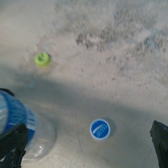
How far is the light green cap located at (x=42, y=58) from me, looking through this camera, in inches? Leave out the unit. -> 11
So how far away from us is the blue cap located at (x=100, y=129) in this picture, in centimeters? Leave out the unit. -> 19
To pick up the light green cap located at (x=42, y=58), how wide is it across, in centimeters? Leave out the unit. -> 3
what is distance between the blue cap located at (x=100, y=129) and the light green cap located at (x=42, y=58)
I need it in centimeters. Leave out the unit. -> 18
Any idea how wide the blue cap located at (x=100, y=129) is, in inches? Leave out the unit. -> 1
